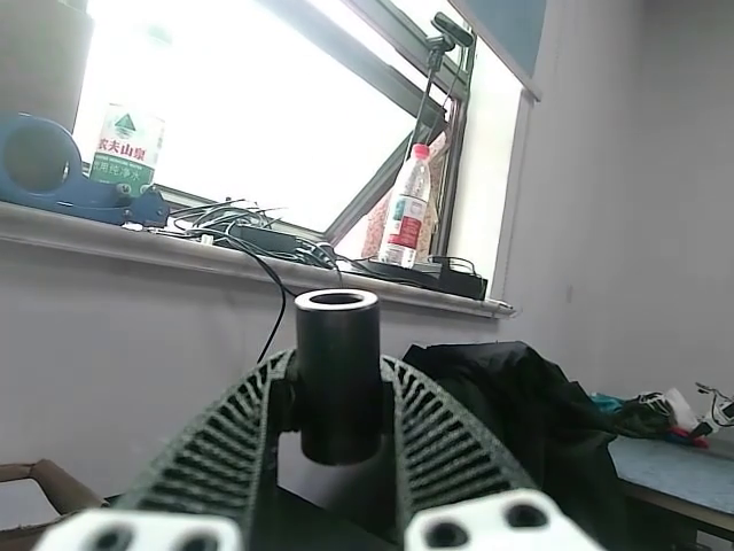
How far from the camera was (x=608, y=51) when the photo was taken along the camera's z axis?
172.2 centimetres

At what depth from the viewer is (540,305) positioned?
1.457 meters

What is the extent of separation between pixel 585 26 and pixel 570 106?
251 millimetres

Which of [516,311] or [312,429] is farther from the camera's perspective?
[516,311]

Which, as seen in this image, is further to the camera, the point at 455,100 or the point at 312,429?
the point at 455,100

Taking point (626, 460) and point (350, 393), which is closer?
point (350, 393)

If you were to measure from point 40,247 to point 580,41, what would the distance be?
153.3 centimetres

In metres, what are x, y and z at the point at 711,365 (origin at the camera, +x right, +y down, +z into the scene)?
(1.164, 0.326, 1.736)

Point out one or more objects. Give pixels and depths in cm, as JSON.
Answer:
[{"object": "bottle", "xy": [404, 211], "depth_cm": 96.8}, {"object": "black sleeve", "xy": [335, 333], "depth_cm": 11.5}]

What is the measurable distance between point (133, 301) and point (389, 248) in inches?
20.07

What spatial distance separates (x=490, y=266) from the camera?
48.90 inches

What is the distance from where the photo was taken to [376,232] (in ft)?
3.621

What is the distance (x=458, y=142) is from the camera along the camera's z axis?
1.298m

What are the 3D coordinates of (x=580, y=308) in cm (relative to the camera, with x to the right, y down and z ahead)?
(72.9, 13.5, 173.8)

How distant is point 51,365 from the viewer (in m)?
0.493

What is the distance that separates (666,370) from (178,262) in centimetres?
178.6

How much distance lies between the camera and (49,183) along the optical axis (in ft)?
1.592

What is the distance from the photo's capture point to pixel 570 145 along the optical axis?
1531 millimetres
